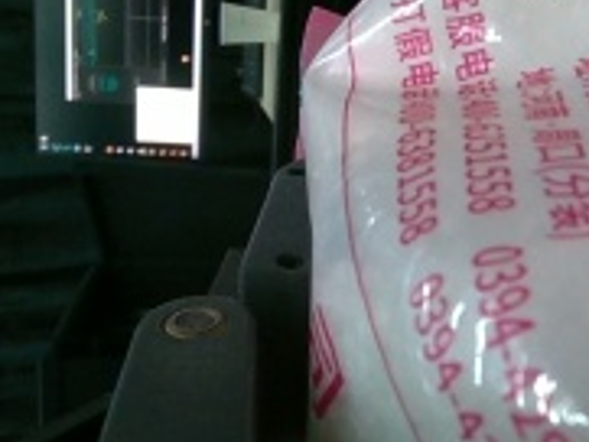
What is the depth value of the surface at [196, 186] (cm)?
236.5 cm
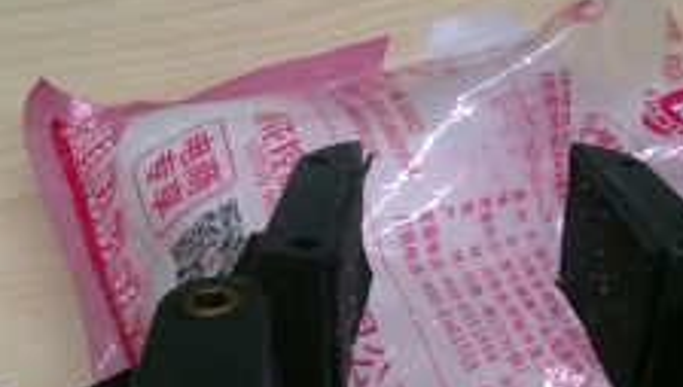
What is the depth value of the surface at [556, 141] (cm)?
15.4 cm
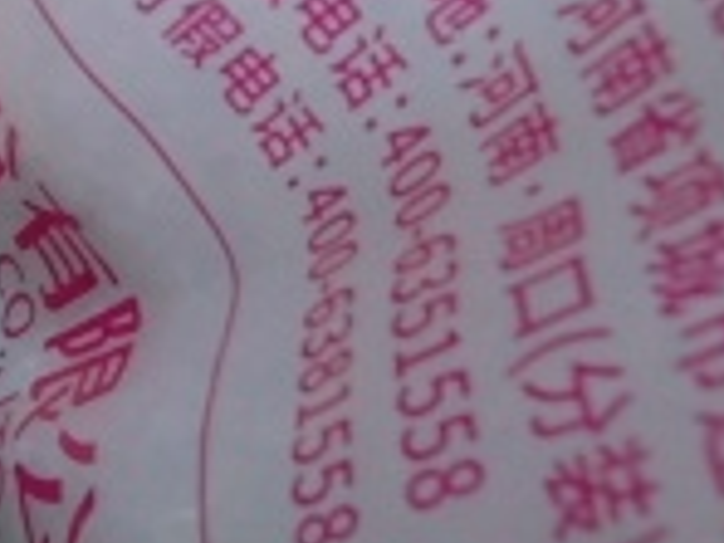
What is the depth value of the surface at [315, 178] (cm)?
6.2 cm
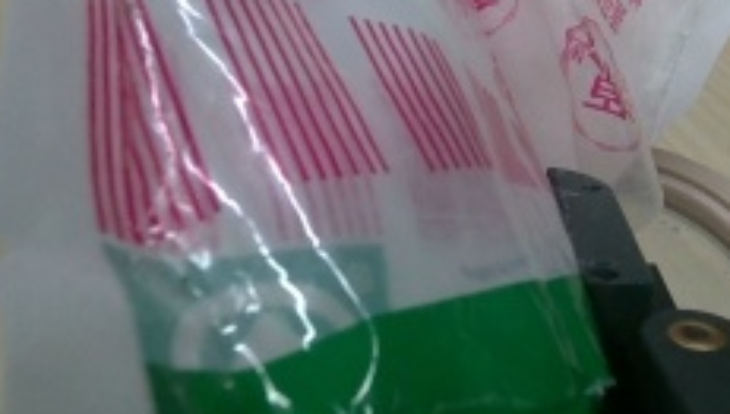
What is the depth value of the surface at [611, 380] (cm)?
7.2 cm
